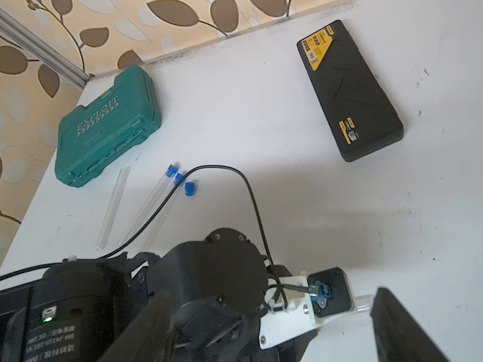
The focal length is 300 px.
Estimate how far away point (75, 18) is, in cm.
72.9
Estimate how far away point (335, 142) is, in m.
0.433
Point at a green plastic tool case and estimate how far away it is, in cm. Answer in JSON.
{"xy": [108, 125], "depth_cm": 64.4}
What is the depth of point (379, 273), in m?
0.355
